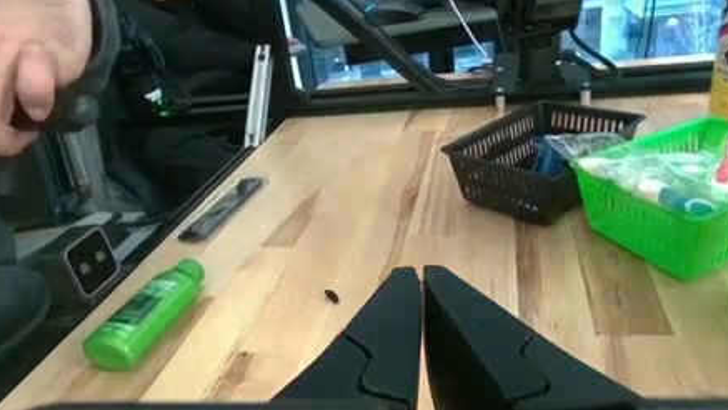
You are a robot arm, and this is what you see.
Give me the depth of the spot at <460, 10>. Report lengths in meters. 1.064
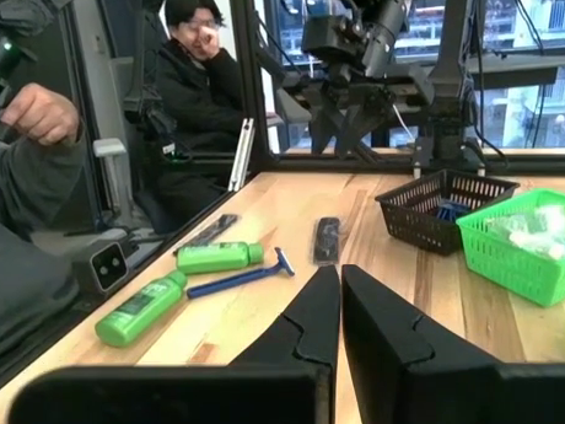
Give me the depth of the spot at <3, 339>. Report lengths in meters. 0.617
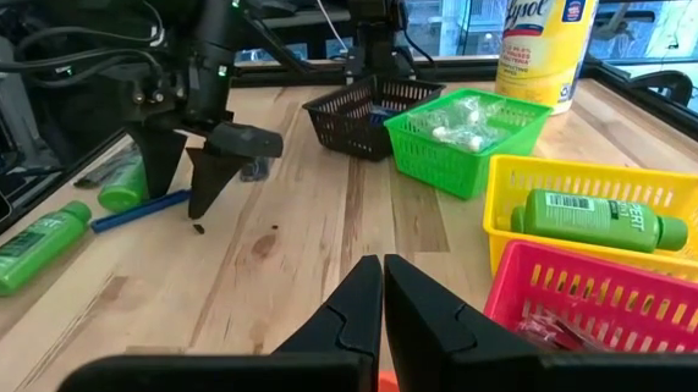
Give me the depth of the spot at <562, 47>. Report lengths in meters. 0.500
